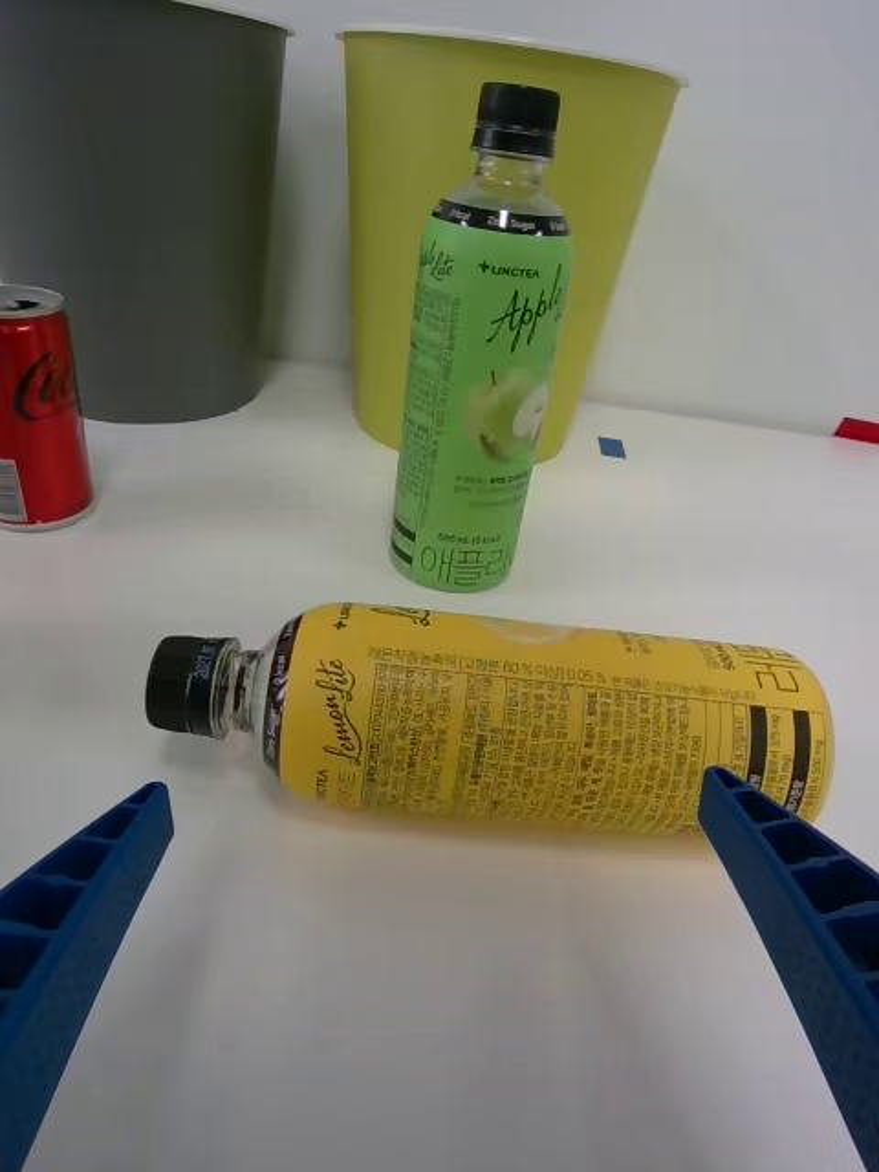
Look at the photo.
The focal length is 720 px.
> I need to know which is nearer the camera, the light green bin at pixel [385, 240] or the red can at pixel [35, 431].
The red can.
